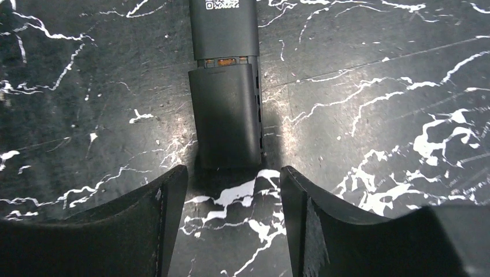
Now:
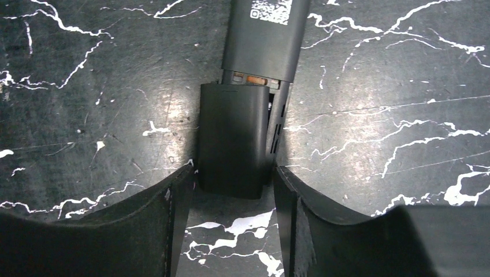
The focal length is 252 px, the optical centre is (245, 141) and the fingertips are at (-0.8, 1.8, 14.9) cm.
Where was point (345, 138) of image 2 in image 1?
[311, 103]
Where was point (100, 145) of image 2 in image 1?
[93, 137]
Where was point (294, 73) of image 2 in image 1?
[258, 49]
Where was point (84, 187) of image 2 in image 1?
[83, 176]
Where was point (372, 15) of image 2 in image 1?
out of view
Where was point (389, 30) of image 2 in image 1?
[335, 0]
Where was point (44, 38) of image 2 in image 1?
[34, 47]
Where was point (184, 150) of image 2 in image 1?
[168, 132]
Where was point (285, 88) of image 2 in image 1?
[254, 63]
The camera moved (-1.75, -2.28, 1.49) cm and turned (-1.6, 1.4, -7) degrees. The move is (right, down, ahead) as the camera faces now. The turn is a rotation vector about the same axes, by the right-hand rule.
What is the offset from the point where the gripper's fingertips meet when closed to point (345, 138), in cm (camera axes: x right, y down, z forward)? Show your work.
Same point in image 1: (311, 103)
Lens distortion: small
Without the rotation = (311, 103) rotated by (1.6, -1.4, 7) degrees = (309, 104)
Shift in x = 309 - 345 = -36 px
Pixels from centre = 309 - 245 = 64 px
Depth = (focal length * move right - pixels from centre * move ahead) / shift = (252 * (-1.75) - 64 * 1.49) / (-36) = (-441 - 95.36) / (-36) = -536.36 / (-36) = 14.9 cm
Right of the camera = (x - centre x) * depth / focal length = (345 - 245) * 14.9 / 252 = 5.9 cm
Down from the camera = (y - centre y) * depth / focal length = (138 - 141) * 14.9 / 252 = -0.2 cm
Offset = (right, down, depth) - fingertips = (5.9, -0.2, 14.9) - (-0.8, 1.8, 14.9) = (6.7, -2.0, 0.0) cm
Is that point where the fingertips would close? no
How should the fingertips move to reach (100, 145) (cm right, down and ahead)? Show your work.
Same point in image 1: (93, 137)
Lens distortion: small
Without the rotation = (93, 137) rotated by (1.6, -1.4, 7) degrees = (86, 111)
Shift in y = 111 - 145 = -34 px
Pixels from centre = 111 - 141 = -30 px
Depth = (focal length * move down - pixels from centre * move ahead) / shift = (252 * (-2.28) - (-30) * 1.49) / (-34) = (-574.56 - (-44.7)) / (-34) = -529.86 / (-34) = 15.6 cm
Right of the camera = (x - centre x) * depth / focal length = (100 - 245) * 15.6 / 252 = -9.0 cm
Down from the camera = (y - centre y) * depth / focal length = (145 - 141) * 15.6 / 252 = 0.2 cm
Offset = (right, down, depth) - fingertips = (-9.0, 0.2, 15.6) - (-0.8, 1.8, 14.9) = (-8.2, -1.6, 0.7) cm
Is that point where the fingertips would close? no
